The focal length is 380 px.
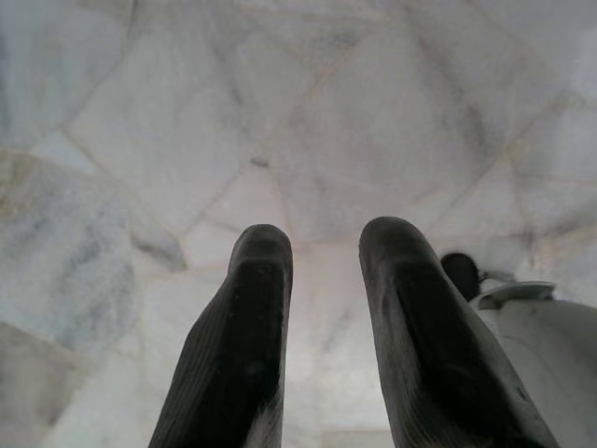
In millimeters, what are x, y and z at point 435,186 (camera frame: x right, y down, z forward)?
(219, -61, 624)

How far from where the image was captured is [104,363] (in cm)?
70.0

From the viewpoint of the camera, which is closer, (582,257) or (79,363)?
(582,257)

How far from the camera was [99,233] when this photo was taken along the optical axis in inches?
27.52

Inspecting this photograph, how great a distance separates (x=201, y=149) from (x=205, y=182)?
0.192 ft

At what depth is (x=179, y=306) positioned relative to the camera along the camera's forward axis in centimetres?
68.1

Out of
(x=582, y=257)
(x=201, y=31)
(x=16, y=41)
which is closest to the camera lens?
(x=582, y=257)

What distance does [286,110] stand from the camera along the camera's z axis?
654 mm

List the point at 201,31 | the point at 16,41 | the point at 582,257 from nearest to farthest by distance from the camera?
the point at 582,257
the point at 201,31
the point at 16,41

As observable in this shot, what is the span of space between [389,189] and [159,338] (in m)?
0.483

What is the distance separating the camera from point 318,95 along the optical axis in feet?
2.124

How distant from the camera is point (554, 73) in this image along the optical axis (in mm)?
606

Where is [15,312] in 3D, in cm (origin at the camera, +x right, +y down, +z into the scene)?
(-54.6, 16.9, 72.2)

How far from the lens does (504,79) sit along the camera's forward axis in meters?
0.614

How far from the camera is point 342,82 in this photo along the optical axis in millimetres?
643

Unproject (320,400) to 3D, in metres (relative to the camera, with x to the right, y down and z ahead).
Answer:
(0.032, 0.305, 0.654)

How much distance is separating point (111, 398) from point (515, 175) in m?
0.809

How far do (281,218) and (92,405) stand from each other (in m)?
0.498

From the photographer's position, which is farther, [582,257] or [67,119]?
[67,119]

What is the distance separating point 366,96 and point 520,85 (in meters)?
0.247

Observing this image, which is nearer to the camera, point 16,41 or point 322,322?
point 322,322

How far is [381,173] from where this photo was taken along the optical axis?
2.079 feet

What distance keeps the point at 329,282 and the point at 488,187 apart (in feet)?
0.991
